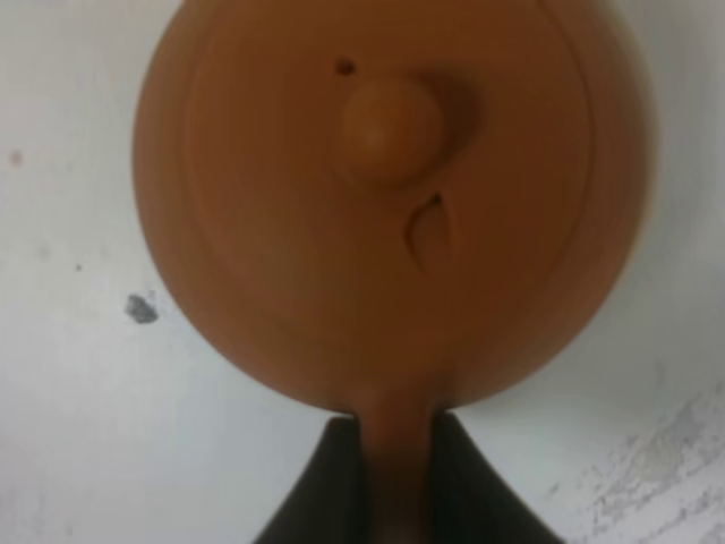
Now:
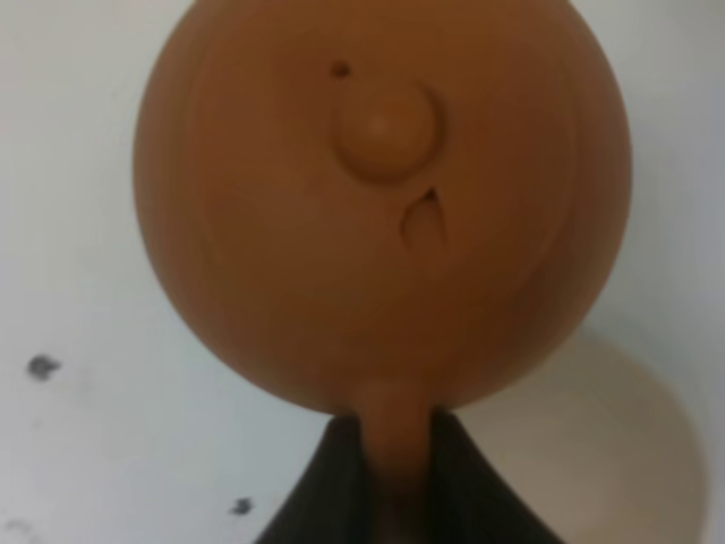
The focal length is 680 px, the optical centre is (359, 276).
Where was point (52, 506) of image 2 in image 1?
out of view
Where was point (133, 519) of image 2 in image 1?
out of view
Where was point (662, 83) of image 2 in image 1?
out of view
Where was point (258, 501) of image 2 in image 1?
out of view
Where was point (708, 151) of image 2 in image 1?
out of view
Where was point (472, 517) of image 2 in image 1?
on the gripper
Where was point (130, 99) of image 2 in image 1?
out of view
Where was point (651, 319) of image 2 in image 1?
out of view
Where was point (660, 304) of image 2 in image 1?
out of view
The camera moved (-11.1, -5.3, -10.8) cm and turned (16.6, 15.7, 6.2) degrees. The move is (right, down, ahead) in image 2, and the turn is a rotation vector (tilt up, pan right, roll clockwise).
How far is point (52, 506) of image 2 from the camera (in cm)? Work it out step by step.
In image 1: out of view, so can't triangulate
Depth by eye ≈ 24.0 cm
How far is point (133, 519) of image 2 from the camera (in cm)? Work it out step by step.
In image 1: out of view, so can't triangulate
Depth by eye ≈ 24.3 cm
